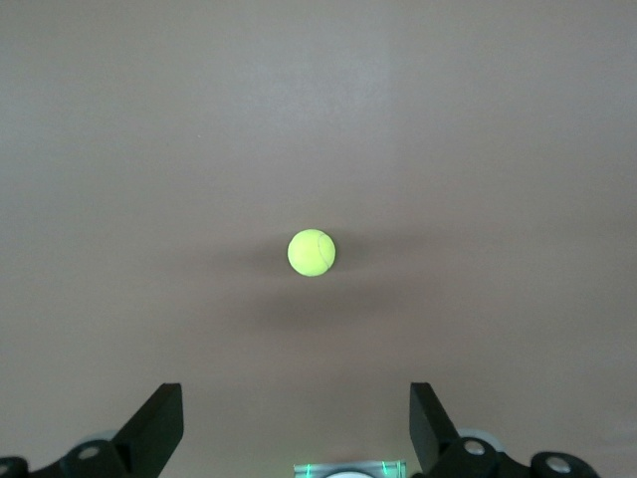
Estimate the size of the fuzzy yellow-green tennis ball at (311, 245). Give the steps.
True size: about 6.8 cm
Edges: (311, 229), (311, 276)
Size in pixels = 276 - 229 = 47 px
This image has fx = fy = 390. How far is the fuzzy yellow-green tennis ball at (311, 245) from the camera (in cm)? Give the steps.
Depth = focal length * true size / size in pixels = 390 * 6.8 / 47 = 56.4 cm
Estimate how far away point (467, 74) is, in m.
0.524
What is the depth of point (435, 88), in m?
0.528
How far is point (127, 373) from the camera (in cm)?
62.0
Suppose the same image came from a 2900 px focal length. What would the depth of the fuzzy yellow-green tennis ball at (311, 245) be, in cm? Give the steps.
Depth = focal length * true size / size in pixels = 2900 * 6.8 / 47 = 419.6 cm
